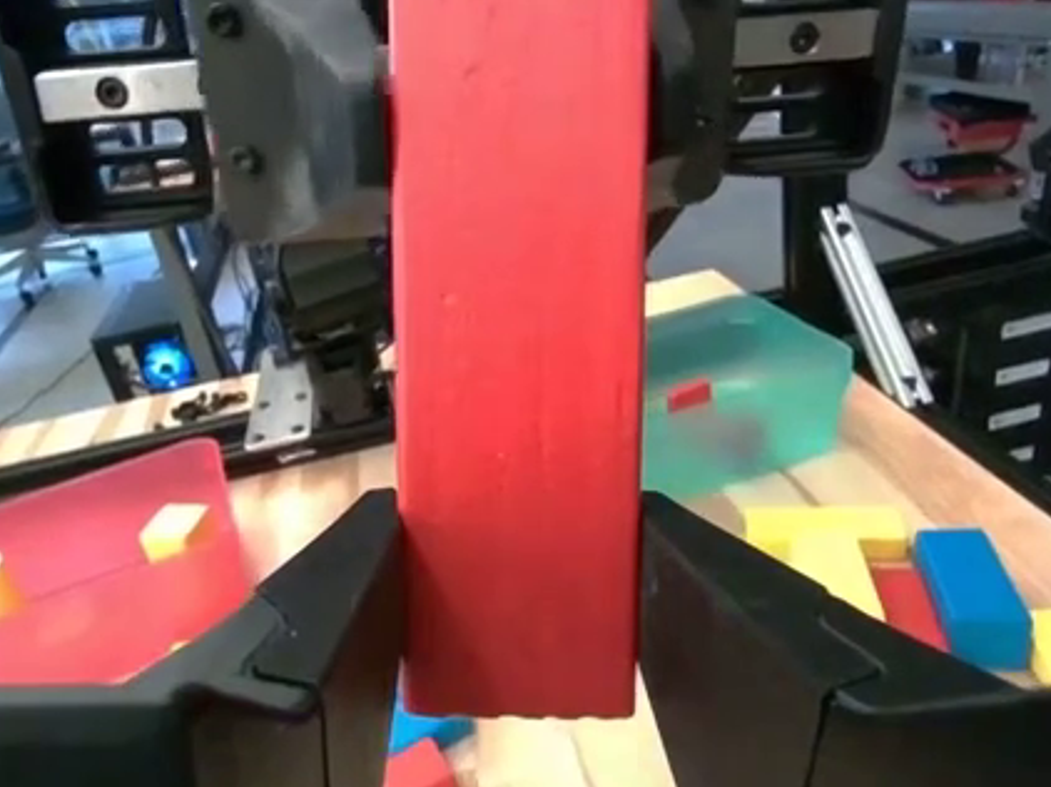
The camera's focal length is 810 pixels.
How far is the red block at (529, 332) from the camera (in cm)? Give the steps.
Real size ~ 3.0 cm
Edges: (394, 332), (643, 332)
Apparent size = 643 - 394 = 249 px
Distance = focal length * real size / apparent size = 810 * 3.0 / 249 = 9.8 cm
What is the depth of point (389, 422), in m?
0.606
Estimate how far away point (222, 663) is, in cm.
6.1
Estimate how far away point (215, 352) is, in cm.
199.9
